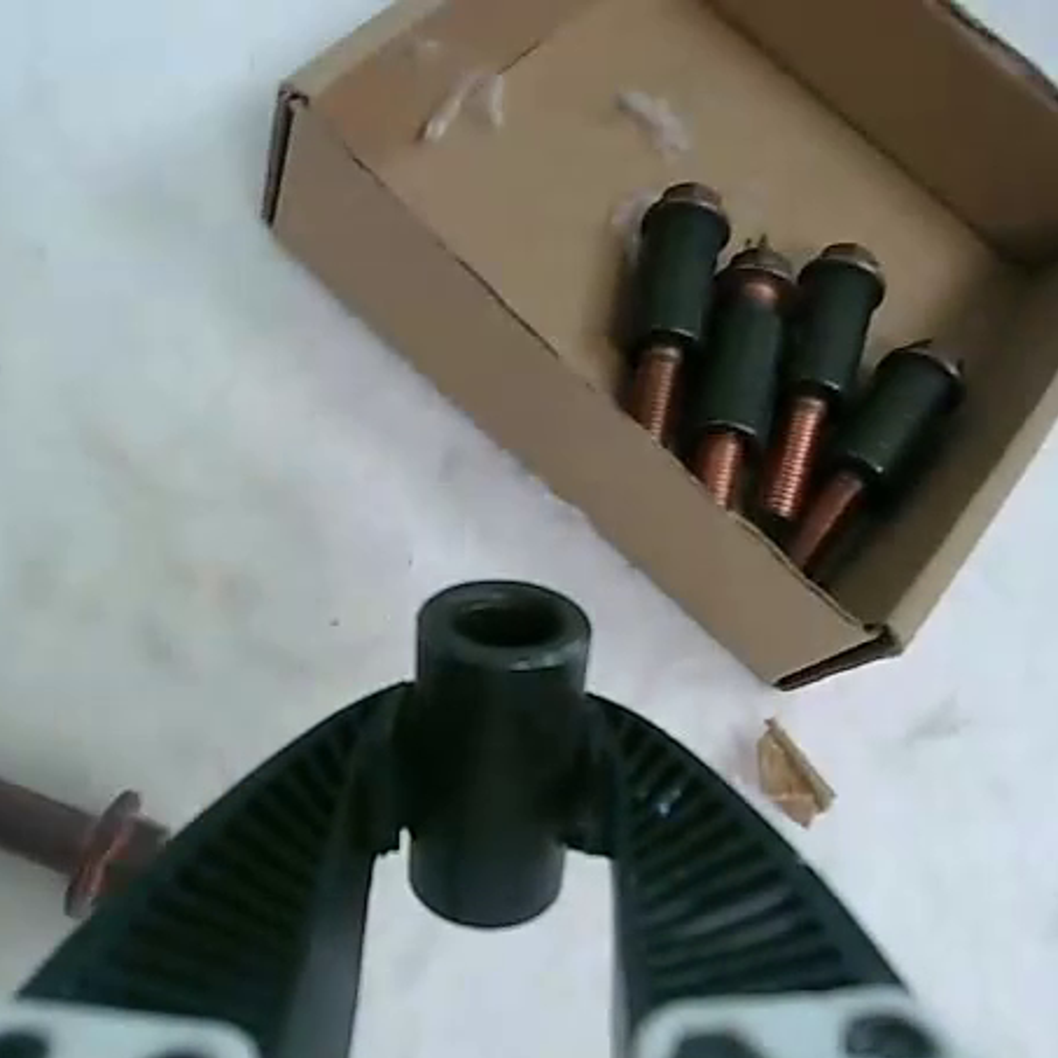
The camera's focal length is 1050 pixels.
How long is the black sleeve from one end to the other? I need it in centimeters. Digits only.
4.3
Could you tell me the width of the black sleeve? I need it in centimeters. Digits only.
1.9
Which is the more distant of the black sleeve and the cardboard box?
cardboard box
